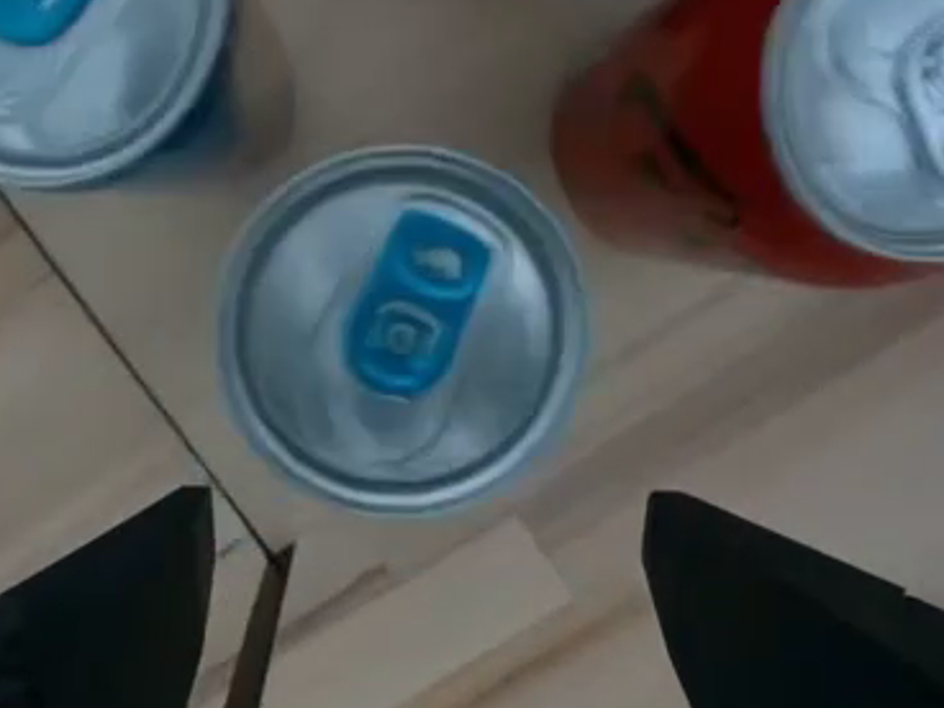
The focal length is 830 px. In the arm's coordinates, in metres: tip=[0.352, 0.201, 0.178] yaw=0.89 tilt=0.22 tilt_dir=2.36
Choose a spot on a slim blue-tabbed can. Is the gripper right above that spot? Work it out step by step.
Slim blue-tabbed can: pixel (404, 329)
Where the gripper would land: (395, 379)
Error right in the image ~ -0.006 m
Error up in the image ~ 0.027 m
Image right, in the arm's axes = (cos(yaw), sin(yaw)) = (cos(0.89), sin(0.89)) = (0.629, 0.777)
Image up, in the arm's axes = (-sin(yaw), cos(yaw)) = (-0.777, 0.629)
Move = error right * image right + error up * image up = -0.006 * (0.629, 0.777) + 0.027 * (-0.777, 0.629) = (-0.025, 0.012) m
New position = tip + move = (0.352, 0.201) + (-0.025, 0.012) = (0.327, 0.213) m
Distance to move = sqrt((-0.025)**2 + 0.012**2) = 0.028 m
Lined up (within 0.02 m)? 0.028 >= 0.02, so no
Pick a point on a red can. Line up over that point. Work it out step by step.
Red can: pixel (883, 101)
Where the gripper would land: (395, 379)
Error right in the image ~ 0.062 m
Error up in the image ~ 0.059 m
Image right, in the arm's axes = (cos(yaw), sin(yaw)) = (cos(0.89), sin(0.89)) = (0.629, 0.777)
Image up, in the arm's axes = (-sin(yaw), cos(yaw)) = (-0.777, 0.629)
Move = error right * image right + error up * image up = 0.062 * (0.629, 0.777) + 0.059 * (-0.777, 0.629) = (-0.007, 0.085) m
New position = tip + move = (0.352, 0.201) + (-0.007, 0.085) = (0.345, 0.286) m
Distance to move = sqrt((-0.007)**2 + 0.085**2) = 0.085 m
Lined up before moving (within 0.02 m)? 0.085 >= 0.02, so no
